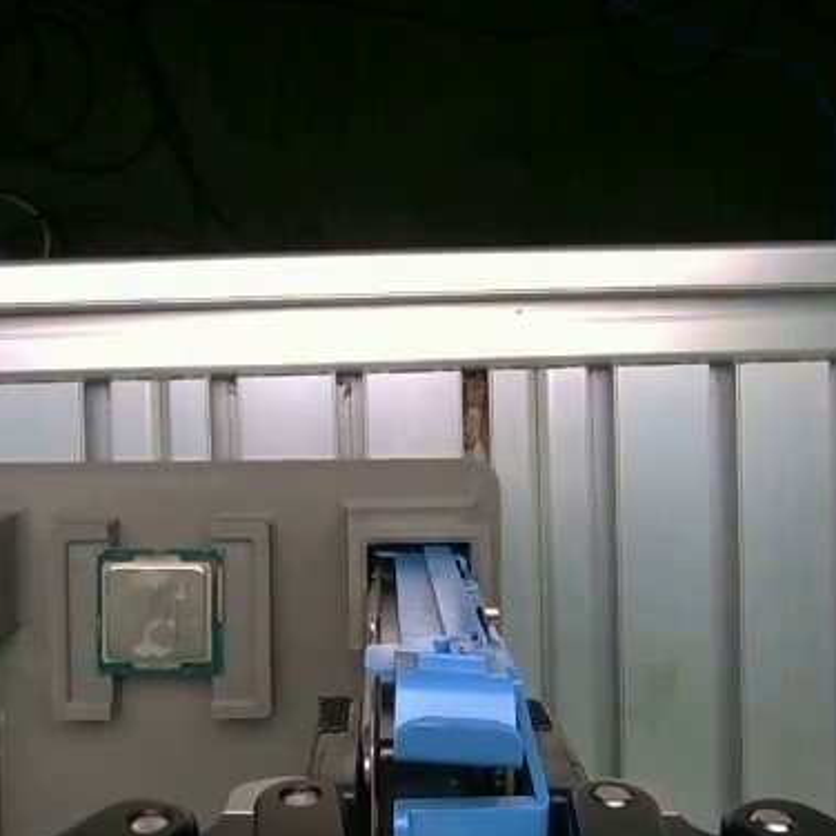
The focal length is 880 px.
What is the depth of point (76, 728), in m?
0.27
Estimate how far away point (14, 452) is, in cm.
27.6
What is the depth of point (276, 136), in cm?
111.5
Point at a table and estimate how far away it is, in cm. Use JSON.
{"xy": [792, 559], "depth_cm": 28.6}
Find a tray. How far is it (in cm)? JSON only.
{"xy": [279, 492], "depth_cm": 27.0}
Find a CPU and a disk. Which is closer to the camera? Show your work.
CPU: at (158, 610), depth: about 25.7 cm
Disk: at (430, 608), depth: about 18.8 cm
Compare the depths: 18.8 < 25.7
Closer to the camera: disk
